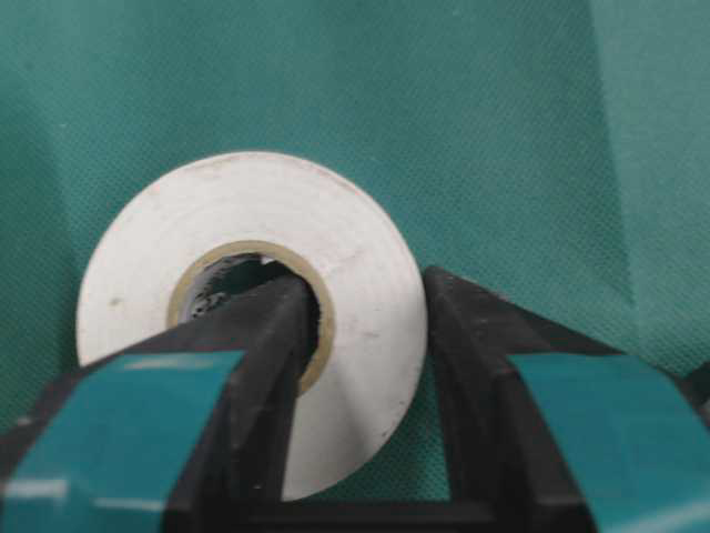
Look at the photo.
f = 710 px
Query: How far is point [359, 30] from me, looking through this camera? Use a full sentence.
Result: Point [359, 30] is at a depth of 16.7 centimeters.
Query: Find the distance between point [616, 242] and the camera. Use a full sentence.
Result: From the lens, point [616, 242] is about 16.3 centimeters away.
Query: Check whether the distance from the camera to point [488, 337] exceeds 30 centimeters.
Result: no
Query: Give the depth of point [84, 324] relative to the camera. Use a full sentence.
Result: From the viewpoint of this photo, point [84, 324] is 14.4 centimeters away.
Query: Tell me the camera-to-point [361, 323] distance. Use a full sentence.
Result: The z-distance from the camera to point [361, 323] is 14.4 centimeters.
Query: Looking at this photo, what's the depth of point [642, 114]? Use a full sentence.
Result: From the lens, point [642, 114] is about 16.3 centimeters away.
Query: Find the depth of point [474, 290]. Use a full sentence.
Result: Point [474, 290] sits 14.6 centimeters from the camera.
